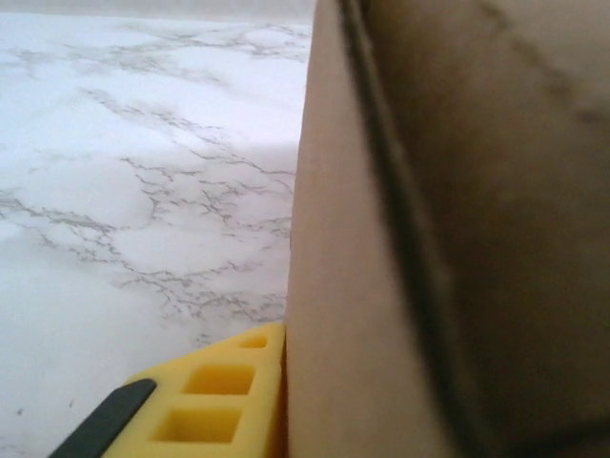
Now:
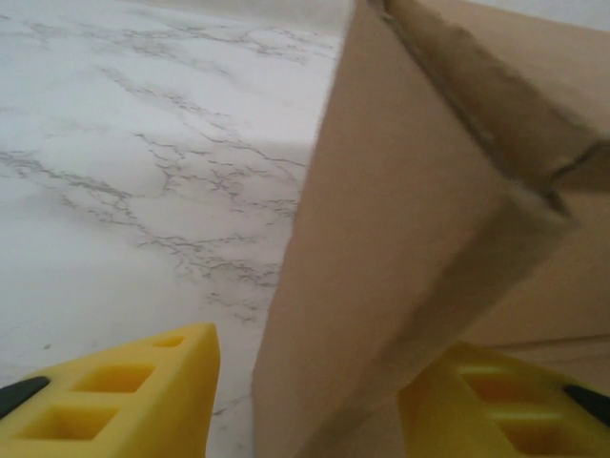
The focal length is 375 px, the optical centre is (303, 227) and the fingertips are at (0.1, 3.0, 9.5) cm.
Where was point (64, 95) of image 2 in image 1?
[48, 124]
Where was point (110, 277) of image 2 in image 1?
[90, 324]
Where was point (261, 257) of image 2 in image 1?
[257, 287]
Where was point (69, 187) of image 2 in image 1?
[50, 225]
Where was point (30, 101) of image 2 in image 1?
[13, 134]
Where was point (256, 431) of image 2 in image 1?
out of view
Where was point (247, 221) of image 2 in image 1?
[241, 247]
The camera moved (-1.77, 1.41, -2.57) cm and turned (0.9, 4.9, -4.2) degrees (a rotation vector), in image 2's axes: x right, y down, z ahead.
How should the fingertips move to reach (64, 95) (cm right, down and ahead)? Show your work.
Same point in image 1: (48, 124)
Lens distortion: small
With the camera's turn undone = (48, 124) rotated by (-0.9, -4.9, 4.2) degrees = (8, 103)
Parallax in x = 8 - 64 = -56 px
Pixels from centre = 8 - 303 = -295 px
Depth = (focal length · move right - pixels from centre · move ahead) / parallax = (375 · (-1.77) - (-295) · (-2.57)) / (-56) = (-663.75 - 758.15) / (-56) = -1421.9 / (-56) = 25.4 cm
Right of the camera ≈ -16.5 cm
Down from the camera ≈ -9.0 cm
Offset = (right, down, depth) - fingertips = (-16.5, -9.0, 25.4) - (0.1, 3.0, 9.5) = (-16.6, -12.0, 15.9) cm
Would the fingertips close on that exact spot? no
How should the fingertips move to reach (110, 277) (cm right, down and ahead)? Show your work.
Same point in image 1: (90, 324)
Lens distortion: small
With the camera's turn undone = (90, 324) rotated by (-0.9, -4.9, 4.2) degrees = (37, 318)
Parallax in x = 37 - 110 = -73 px
Pixels from centre = 37 - 303 = -266 px
Depth = (focal length · move right - pixels from centre · move ahead) / parallax = (375 · (-1.77) - (-266) · (-2.57)) / (-73) = (-663.75 - 683.62) / (-73) = -1347.37 / (-73) = 18.5 cm
Right of the camera ≈ -9.7 cm
Down from the camera ≈ 2.5 cm
Offset = (right, down, depth) - fingertips = (-9.7, 2.5, 18.5) - (0.1, 3.0, 9.5) = (-9.8, -0.5, 9.0) cm
Would the fingertips close on that exact spot? no
